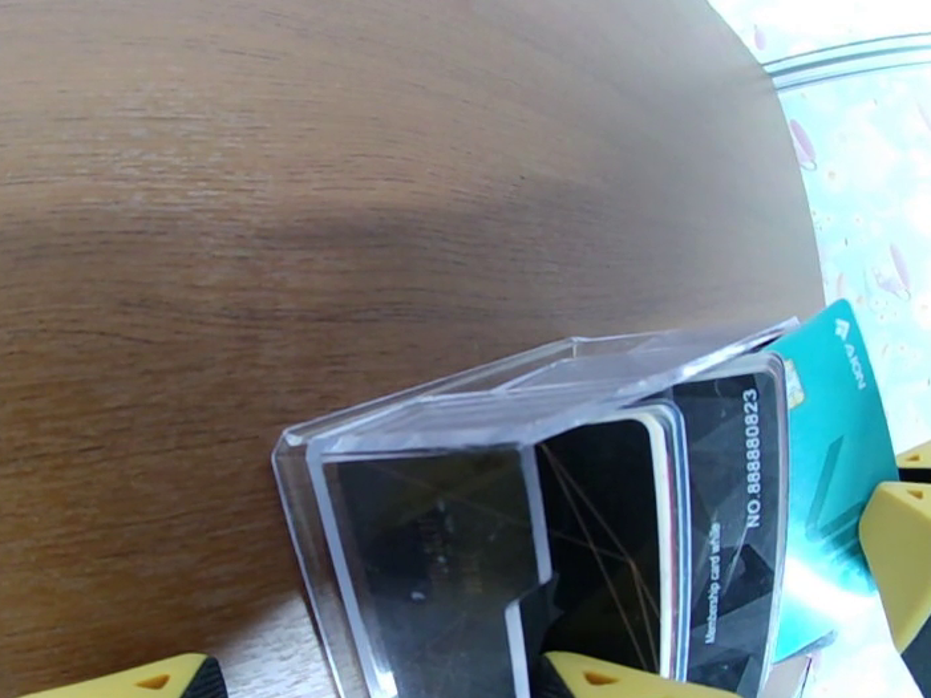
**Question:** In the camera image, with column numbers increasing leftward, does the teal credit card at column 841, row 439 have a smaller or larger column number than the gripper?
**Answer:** smaller

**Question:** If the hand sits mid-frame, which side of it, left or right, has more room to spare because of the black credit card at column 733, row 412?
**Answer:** left

